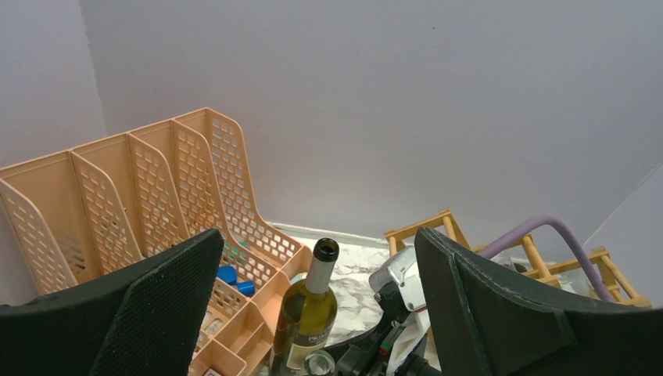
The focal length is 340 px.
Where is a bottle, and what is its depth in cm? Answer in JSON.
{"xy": [307, 315], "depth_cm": 41.3}
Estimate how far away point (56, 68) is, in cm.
50.3
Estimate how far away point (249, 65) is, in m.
0.608
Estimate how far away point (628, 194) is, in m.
0.819
